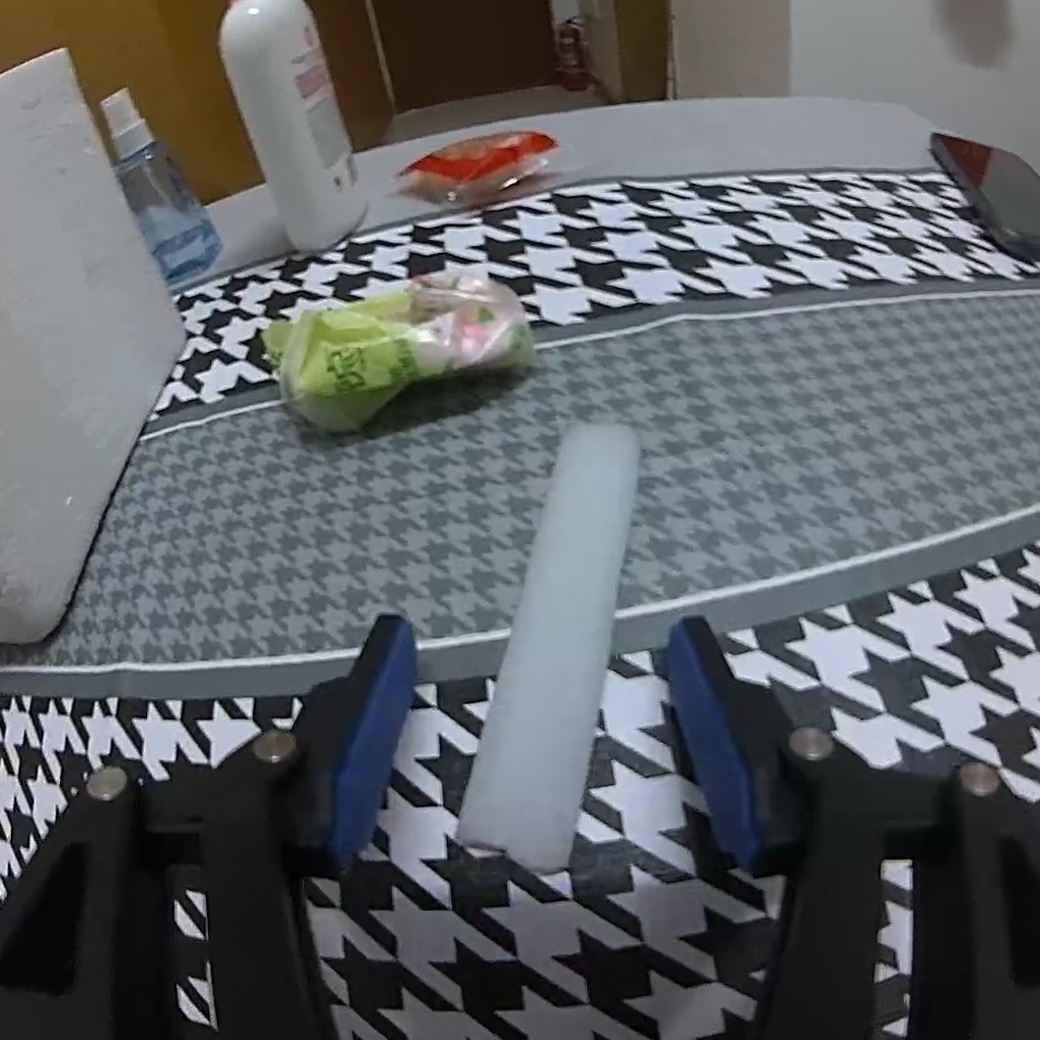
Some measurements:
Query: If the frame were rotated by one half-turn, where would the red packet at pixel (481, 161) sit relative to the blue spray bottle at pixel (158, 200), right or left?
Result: Left.
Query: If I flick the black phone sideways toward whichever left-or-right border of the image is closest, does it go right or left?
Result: Right.
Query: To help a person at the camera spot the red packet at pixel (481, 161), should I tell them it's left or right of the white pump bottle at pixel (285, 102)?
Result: Right.
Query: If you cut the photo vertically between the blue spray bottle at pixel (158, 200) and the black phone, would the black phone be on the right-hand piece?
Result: Yes.
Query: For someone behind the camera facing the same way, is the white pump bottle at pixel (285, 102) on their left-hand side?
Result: Yes.
